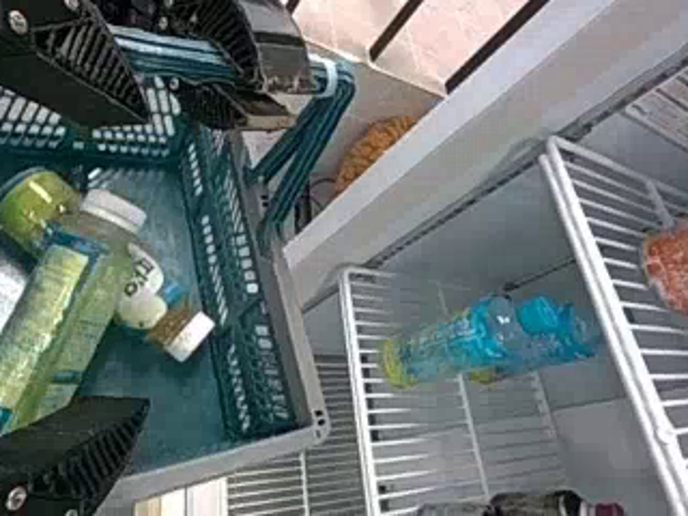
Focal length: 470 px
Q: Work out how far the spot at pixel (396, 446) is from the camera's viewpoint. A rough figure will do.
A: approximately 55 cm
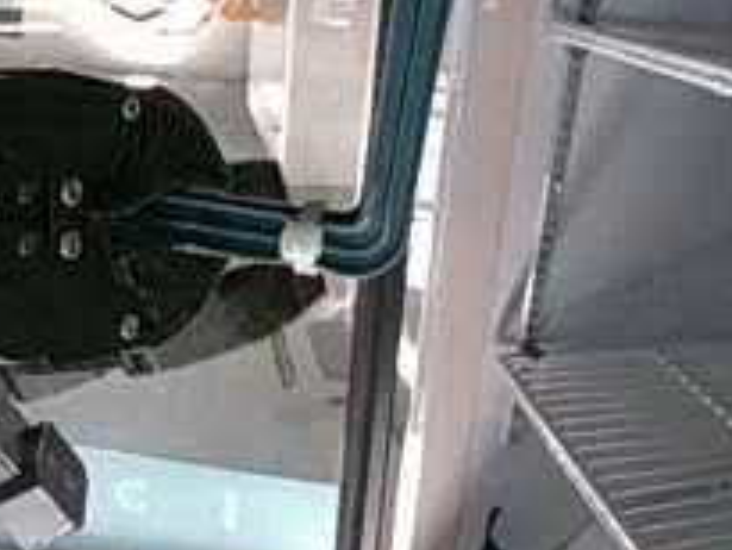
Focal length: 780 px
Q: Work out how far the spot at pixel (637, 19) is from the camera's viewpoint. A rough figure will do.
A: approximately 58 cm
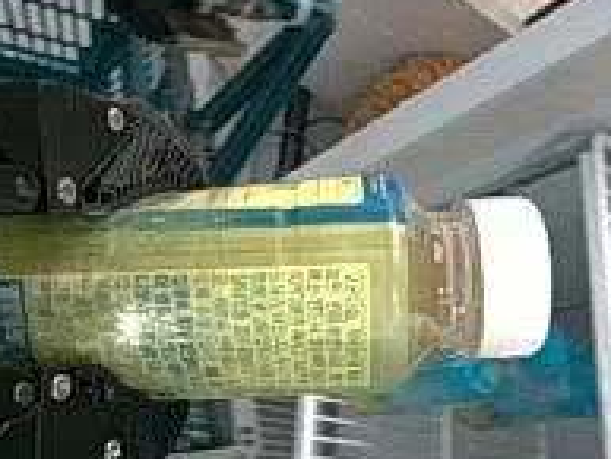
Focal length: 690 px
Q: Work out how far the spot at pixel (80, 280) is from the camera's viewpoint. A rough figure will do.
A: approximately 16 cm
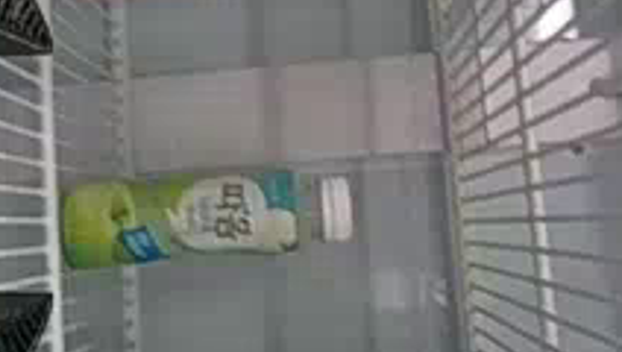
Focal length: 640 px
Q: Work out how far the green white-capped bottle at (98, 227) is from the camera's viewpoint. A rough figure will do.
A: approximately 37 cm
